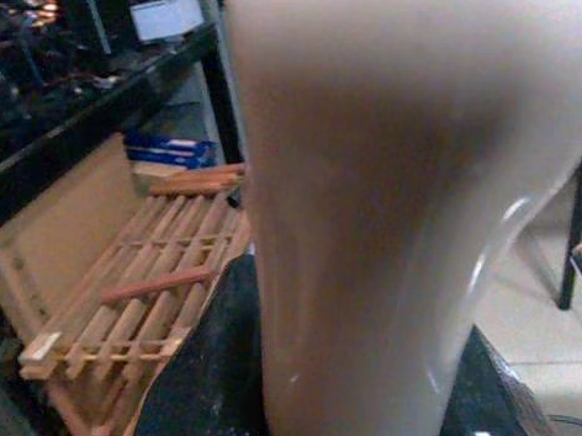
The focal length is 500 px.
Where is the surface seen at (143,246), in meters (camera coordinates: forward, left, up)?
(0.871, 0.258, -0.052)

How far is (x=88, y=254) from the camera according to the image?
0.868 meters

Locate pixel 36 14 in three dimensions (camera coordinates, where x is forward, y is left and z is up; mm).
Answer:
(991, 504, 404)

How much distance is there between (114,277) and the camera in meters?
0.802

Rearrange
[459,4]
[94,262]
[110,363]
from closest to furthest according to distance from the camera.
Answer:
[459,4]
[110,363]
[94,262]

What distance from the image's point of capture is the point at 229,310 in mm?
69

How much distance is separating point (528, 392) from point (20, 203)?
29.47 inches

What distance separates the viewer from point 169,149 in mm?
1222

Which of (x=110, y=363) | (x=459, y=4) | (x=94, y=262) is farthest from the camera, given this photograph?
(x=94, y=262)

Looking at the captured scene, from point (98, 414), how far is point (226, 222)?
37.8 cm

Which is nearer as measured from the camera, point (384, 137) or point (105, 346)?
point (384, 137)

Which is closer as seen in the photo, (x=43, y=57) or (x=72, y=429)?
(x=72, y=429)

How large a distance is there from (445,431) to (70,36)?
106.4cm

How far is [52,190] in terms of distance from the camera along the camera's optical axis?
789mm

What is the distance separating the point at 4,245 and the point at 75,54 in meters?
0.462

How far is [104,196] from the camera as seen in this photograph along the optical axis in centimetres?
94.4

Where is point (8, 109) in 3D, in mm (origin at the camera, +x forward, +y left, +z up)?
(827, 471, 181)

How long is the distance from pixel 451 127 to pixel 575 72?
1.4cm

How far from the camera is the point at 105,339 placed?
0.682m

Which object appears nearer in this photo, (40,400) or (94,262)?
(40,400)

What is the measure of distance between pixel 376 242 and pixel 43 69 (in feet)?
3.546

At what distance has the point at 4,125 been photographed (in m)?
0.825

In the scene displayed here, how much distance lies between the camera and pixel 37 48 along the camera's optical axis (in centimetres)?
95.9
